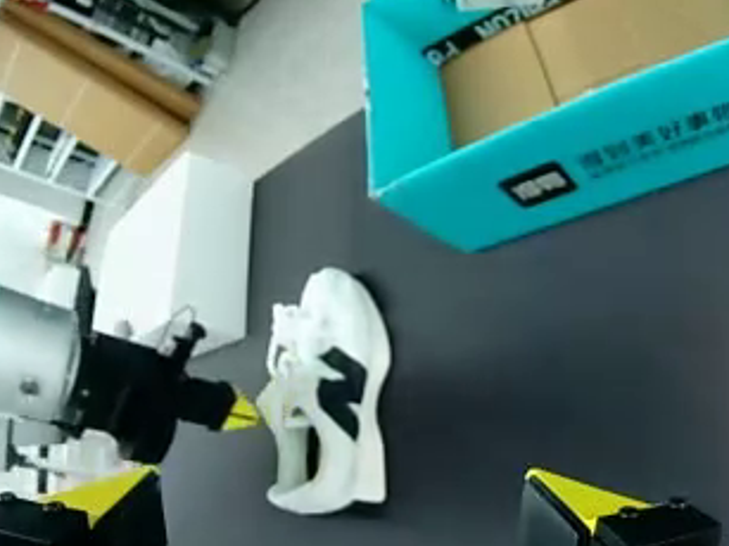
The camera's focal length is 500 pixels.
- The shoe at column 328, row 347 or the white shoebox at column 181, row 245, which one's closer?
- The shoe.
- What's the shoe at column 328, row 347's width?
- 12.4 cm.
